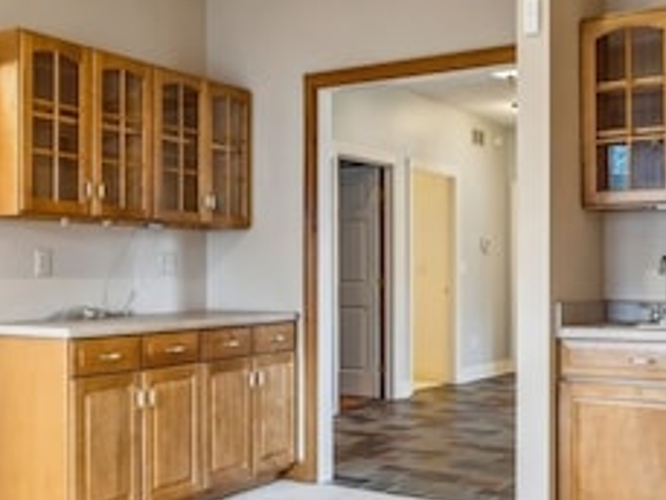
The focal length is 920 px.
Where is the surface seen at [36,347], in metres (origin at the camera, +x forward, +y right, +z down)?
(3.75, -1.22, 0.40)

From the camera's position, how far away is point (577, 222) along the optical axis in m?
3.79

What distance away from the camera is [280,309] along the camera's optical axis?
5.03 metres

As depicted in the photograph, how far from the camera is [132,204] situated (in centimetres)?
442

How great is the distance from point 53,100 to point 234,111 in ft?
4.20

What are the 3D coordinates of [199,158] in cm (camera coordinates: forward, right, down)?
(483, -70, -47)

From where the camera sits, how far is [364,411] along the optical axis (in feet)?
23.7

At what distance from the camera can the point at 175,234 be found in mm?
5144

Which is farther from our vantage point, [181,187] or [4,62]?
[181,187]

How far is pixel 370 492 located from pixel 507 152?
5898 mm

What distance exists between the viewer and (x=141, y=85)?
4493mm

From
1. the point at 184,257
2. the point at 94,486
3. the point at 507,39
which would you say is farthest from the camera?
the point at 184,257

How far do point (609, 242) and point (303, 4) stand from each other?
2.10 metres

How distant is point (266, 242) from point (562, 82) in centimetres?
205

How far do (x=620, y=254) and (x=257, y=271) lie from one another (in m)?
2.00

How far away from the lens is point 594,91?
3.78m

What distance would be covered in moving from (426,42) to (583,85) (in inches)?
41.9

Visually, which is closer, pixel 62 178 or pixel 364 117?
pixel 62 178

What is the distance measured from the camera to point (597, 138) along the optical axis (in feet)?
12.4

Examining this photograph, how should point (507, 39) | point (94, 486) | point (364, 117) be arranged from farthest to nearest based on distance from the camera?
point (364, 117), point (507, 39), point (94, 486)

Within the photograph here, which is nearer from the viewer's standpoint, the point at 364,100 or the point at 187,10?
the point at 187,10

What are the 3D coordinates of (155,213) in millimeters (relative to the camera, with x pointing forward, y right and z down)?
(4530, -873, -174)

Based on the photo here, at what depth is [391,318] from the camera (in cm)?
795
